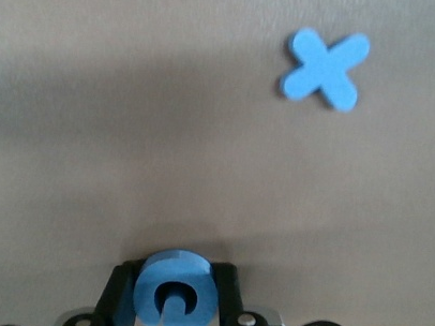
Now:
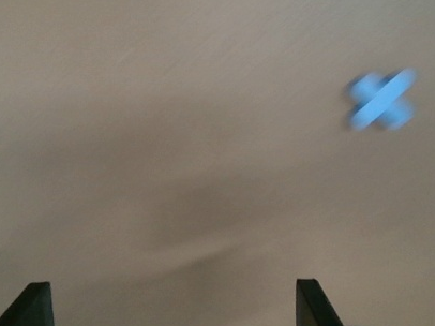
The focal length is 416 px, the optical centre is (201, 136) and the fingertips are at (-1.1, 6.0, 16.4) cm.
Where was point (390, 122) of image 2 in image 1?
[332, 98]
